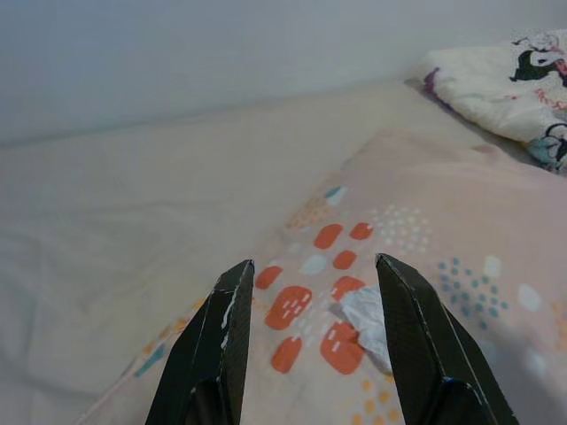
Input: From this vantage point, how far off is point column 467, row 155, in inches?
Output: 17.0 inches
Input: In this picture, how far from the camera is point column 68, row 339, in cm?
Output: 42.6 centimetres
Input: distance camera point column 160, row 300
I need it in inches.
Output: 18.3 inches
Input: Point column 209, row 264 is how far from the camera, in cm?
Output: 50.7 centimetres
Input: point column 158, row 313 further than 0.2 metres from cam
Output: yes
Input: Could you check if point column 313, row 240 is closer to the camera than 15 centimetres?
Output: no
